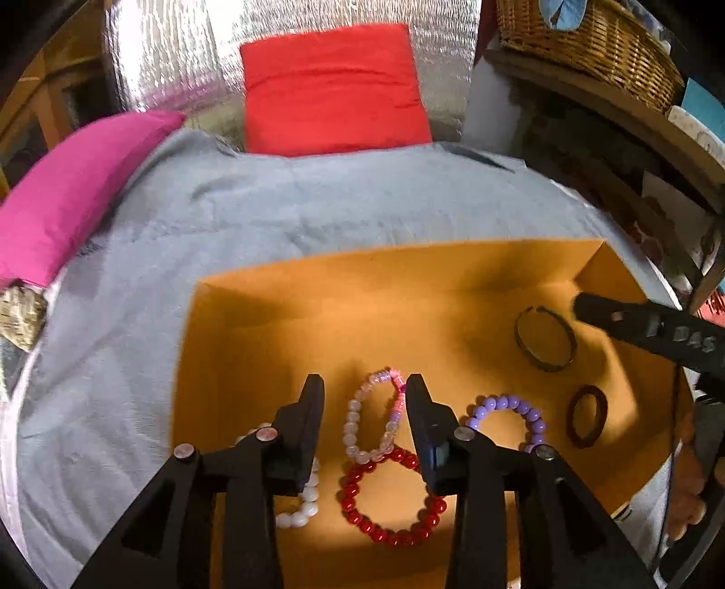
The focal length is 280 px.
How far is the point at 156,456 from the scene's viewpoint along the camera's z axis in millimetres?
147

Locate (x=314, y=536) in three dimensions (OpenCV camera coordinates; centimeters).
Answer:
(-2.7, 13.1, 12.0)

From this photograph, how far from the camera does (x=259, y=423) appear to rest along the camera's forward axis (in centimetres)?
16.4

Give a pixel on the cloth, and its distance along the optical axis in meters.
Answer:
(316, 209), 0.311 meters

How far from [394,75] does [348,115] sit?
0.162 meters

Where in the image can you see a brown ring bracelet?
(576, 435)

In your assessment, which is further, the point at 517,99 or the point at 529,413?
the point at 517,99

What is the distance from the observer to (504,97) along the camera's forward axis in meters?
0.603

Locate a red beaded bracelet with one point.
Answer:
[389,534]

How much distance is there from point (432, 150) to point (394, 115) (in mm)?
128

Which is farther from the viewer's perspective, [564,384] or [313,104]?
[313,104]

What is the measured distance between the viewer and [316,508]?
5.08 inches

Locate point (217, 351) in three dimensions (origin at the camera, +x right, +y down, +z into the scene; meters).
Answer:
(-0.103, 0.029, 0.177)

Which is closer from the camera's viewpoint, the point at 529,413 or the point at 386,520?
the point at 386,520

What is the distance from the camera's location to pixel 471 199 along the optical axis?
1.086 feet

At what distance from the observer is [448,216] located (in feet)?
0.985

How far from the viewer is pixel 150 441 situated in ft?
0.501

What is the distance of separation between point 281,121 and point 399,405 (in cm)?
55.1

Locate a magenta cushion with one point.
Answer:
(68, 199)

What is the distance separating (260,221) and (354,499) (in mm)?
295

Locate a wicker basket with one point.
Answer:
[589, 41]

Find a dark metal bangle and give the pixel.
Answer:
(525, 349)

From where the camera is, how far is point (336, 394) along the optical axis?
17.7cm
